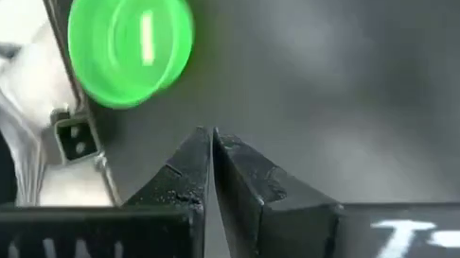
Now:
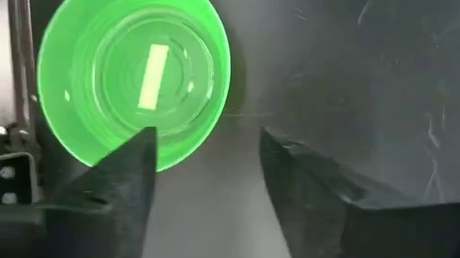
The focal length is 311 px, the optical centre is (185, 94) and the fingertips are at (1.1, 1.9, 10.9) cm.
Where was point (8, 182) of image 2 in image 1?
[77, 138]
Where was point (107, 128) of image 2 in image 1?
[126, 82]
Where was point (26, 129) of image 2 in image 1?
[83, 105]
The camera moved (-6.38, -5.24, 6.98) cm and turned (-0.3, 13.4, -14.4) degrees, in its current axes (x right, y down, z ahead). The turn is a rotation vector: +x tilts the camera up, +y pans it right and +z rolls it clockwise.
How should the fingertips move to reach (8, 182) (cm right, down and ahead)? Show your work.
Same point in image 1: (77, 138)
Lens distortion: small
Corrected for the turn = (77, 138) rotated by (0.3, -13.4, 14.4) degrees = (-21, 100)
Parallax in y = 100 - 182 = -82 px
Pixels from centre = 100 - 94 = 6 px
Depth = (focal length × move down - pixels from centre × move ahead) / parallax = (311 × (-5.24) - 6 × 6.98) / (-82) = (-1629.64 - 41.88) / (-82) = -1671.52 / (-82) = 20.4 cm
Right of the camera ≈ -11.8 cm
Down from the camera ≈ 5.9 cm
Offset = (right, down, depth) - fingertips = (-11.8, 5.9, 20.4) - (1.1, 1.9, 10.9) = (-12.9, 4.0, 9.5) cm
Would the fingertips close on that exact spot? no
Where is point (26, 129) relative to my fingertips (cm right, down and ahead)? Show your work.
Same point in image 1: (83, 105)
Lens distortion: small
Corrected for the turn = (83, 105) rotated by (0.3, -13.4, 14.4) degrees = (-4, 66)
Parallax in y = 66 - 129 = -63 px
Pixels from centre = 66 - 94 = -28 px
Depth = (focal length × move down - pixels from centre × move ahead) / parallax = (311 × (-5.24) - (-28) × 6.98) / (-63) = (-1629.64 - (-195.44)) / (-63) = -1434.2 / (-63) = 22.8 cm
Right of the camera = (x - centre x) × depth / focal length = (26 - 185) × 22.8 / 311 = -11.7 cm
Down from the camera = (y - centre y) × depth / focal length = (129 - 94) × 22.8 / 311 = 2.6 cm
Offset = (right, down, depth) - fingertips = (-11.7, 2.6, 22.8) - (1.1, 1.9, 10.9) = (-12.8, 0.7, 11.9) cm
Would the fingertips close on that exact spot? no
